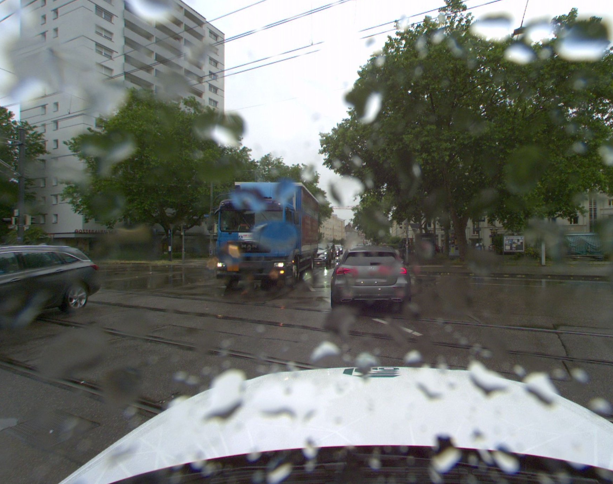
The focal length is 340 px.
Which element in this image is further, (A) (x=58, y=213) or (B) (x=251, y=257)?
(A) (x=58, y=213)

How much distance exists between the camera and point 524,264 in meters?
21.0

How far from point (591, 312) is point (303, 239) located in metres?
9.72

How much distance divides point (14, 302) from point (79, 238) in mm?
54037

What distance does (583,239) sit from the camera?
33336 mm

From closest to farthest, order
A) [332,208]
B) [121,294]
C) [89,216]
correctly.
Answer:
[121,294] < [89,216] < [332,208]

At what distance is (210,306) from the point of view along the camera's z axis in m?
8.74

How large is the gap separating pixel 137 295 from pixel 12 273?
4350 mm

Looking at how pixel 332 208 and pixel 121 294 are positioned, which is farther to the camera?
pixel 332 208

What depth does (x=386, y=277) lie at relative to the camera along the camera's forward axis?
6.82m

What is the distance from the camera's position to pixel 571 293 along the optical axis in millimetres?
8941

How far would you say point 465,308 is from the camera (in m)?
7.03

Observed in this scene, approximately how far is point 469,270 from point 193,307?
1495 centimetres

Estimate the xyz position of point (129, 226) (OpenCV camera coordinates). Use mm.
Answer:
(-22163, -2041, 49057)

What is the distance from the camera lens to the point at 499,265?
20.3 metres

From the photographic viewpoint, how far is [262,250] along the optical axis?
11397 mm

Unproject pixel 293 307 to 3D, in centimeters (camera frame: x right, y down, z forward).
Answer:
(-21, 149, 806)

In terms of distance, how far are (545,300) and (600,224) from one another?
68.9 metres

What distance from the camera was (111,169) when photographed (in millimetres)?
40557

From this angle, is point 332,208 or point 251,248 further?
point 332,208

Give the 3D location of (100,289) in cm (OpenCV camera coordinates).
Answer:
(-490, 115, 945)

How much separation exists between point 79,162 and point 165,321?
186ft

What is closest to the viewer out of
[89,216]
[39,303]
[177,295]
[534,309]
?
[534,309]
